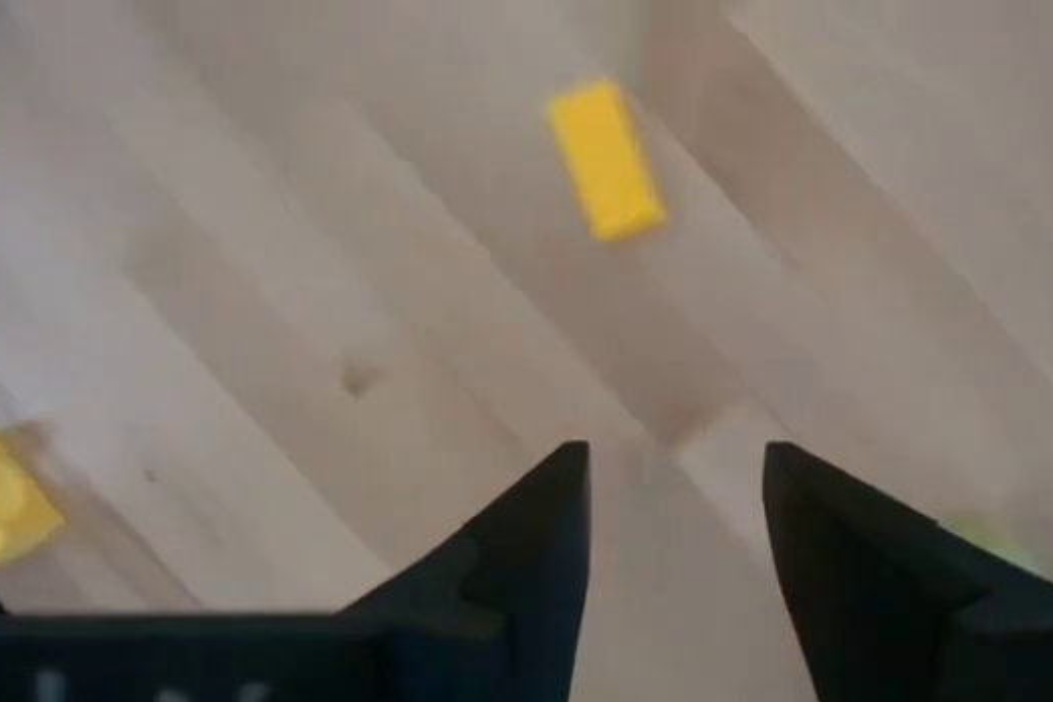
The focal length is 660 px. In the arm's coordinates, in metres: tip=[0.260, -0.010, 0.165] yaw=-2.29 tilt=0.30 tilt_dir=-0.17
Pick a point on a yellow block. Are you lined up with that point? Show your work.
Yellow block: at (604, 158)
Going straight down, the gripper lands at: (707, 365)
Offset right in the image: about -0.043 m
Offset up in the image: about 0.085 m
Image right, in the arm's axes = (cos(yaw), sin(yaw)) = (cos(-2.29), sin(-2.29)) = (-0.659, -0.752)
Image up, in the arm's axes = (-sin(yaw), cos(yaw)) = (0.752, -0.659)
Move = offset right * image right + offset up * image up = -0.043 * (-0.659, -0.752) + 0.085 * (0.752, -0.659) = (0.092, -0.024) m
Target = tip + move = (0.260, -0.010) + (0.092, -0.024) = (0.352, -0.034) m
Distance to move = sqrt(0.092^2 + (-0.024)^2) = 0.095 m
Lined up (within 0.02 m)? 0.095 >= 0.02, so no
